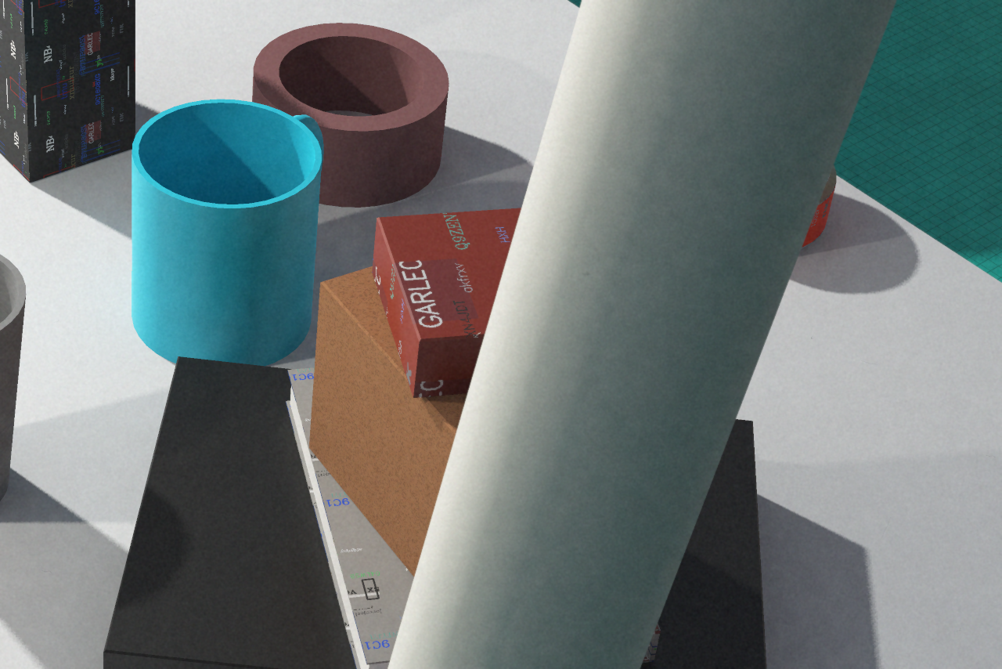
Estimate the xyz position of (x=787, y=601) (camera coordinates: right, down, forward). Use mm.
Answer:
(125, 116, 982)

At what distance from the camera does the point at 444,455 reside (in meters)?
0.834

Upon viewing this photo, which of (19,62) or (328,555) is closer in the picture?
(328,555)

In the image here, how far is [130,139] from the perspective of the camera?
1.185 m

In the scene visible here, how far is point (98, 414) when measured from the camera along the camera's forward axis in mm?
1029

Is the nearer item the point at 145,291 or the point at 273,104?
the point at 145,291

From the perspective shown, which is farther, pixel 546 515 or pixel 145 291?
pixel 145 291

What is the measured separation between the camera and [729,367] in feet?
1.670

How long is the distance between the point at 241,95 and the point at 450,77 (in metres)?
0.121

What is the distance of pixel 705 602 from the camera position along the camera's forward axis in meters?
0.921

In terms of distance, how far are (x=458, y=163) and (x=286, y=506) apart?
12.80 inches

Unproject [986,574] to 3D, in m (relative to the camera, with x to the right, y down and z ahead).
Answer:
(0.217, 0.107, 1.008)

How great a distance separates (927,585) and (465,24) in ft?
1.584

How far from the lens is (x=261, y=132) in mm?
1071

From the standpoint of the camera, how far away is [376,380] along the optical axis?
2.836ft

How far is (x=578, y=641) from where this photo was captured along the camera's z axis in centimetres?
55.2

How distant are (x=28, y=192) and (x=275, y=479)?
0.927 feet
